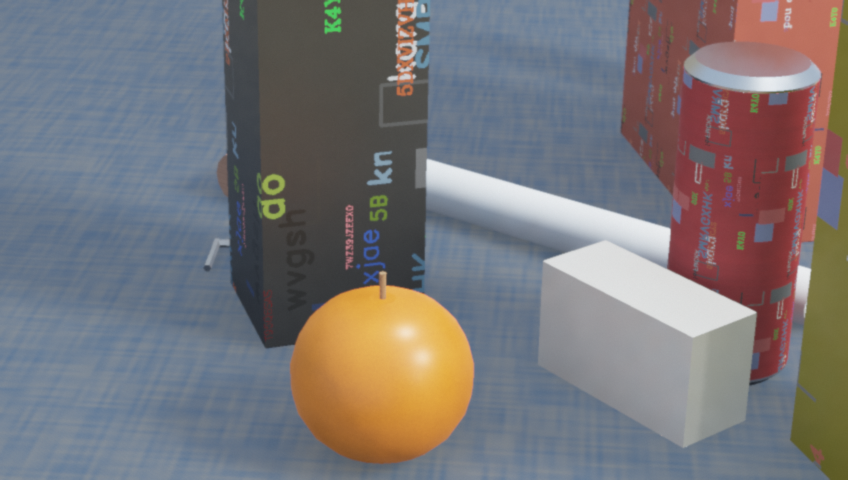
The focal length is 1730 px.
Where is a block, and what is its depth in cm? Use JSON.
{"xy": [646, 341], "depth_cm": 67.0}
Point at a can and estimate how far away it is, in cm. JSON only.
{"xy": [745, 183], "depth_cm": 67.2}
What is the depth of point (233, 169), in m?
0.757
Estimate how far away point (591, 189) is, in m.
0.906
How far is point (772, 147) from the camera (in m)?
0.667
